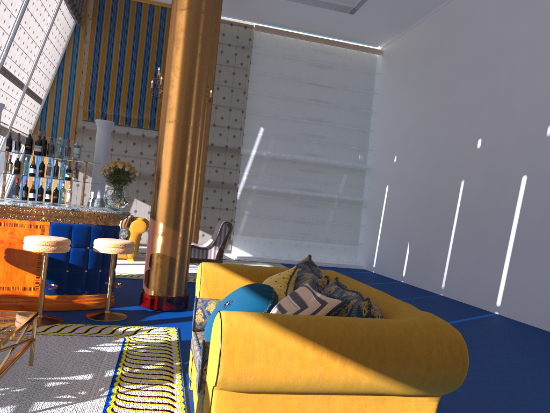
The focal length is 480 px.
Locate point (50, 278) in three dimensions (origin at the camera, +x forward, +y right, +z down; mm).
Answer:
(4814, -2374, 679)

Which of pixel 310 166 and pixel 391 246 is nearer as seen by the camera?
pixel 391 246

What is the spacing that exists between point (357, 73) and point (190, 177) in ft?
27.1

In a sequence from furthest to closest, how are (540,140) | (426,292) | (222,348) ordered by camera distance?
(426,292) > (540,140) > (222,348)

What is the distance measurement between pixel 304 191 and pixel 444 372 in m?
10.3

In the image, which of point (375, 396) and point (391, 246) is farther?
point (391, 246)

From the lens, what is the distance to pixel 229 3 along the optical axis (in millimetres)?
10830

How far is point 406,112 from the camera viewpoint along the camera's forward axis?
1092 centimetres

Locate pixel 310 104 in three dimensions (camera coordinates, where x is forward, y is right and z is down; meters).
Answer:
(12.10, 0.63, -2.73)

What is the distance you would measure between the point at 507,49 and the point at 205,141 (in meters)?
5.83

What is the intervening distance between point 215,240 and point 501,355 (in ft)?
16.0

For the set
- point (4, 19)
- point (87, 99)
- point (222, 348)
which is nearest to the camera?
point (222, 348)

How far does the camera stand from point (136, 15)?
1102 centimetres

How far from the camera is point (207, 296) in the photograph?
312 cm

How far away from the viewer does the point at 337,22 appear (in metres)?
11.3

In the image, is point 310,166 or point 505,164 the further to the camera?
point 310,166

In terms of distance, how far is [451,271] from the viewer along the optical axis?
866 centimetres

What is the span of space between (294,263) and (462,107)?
5.31 m

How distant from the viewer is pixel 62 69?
1078 cm

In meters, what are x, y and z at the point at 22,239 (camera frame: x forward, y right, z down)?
(4.70, -2.59, 0.27)

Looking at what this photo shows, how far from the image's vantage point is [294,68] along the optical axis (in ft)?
39.3

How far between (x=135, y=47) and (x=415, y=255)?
7858mm

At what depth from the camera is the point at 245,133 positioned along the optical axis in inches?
461
